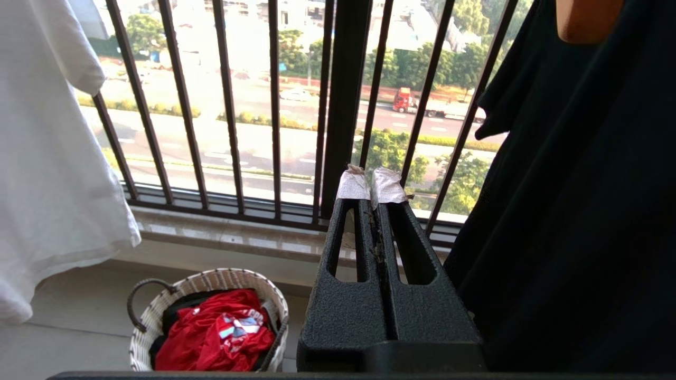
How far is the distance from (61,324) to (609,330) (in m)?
1.453

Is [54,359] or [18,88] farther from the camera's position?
[54,359]

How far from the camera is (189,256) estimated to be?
4.134 feet

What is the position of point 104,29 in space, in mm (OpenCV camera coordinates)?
(-613, -421, 877)

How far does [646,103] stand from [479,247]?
332 mm

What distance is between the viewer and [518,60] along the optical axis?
48.0cm

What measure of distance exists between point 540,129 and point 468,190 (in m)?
0.645

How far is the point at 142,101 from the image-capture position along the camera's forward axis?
1.003m

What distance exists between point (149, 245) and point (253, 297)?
603mm

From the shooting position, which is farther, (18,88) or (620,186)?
(18,88)

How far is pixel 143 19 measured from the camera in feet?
2.780

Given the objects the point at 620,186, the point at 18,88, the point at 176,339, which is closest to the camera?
the point at 620,186

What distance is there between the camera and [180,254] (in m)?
1.260

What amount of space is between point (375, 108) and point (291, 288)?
757 millimetres

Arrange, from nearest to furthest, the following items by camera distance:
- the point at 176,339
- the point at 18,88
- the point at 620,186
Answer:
the point at 620,186 → the point at 18,88 → the point at 176,339

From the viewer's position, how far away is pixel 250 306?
88.5 centimetres

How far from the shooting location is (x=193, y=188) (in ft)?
3.985

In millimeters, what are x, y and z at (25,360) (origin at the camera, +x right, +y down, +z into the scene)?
(-960, 515, 1030)

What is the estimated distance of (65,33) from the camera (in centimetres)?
47.5

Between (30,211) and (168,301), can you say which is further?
(168,301)

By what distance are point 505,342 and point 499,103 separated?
1.161 ft

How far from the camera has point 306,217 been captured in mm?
1177

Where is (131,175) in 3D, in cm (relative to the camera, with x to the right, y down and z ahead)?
(-74.4, -5.6, 120.6)
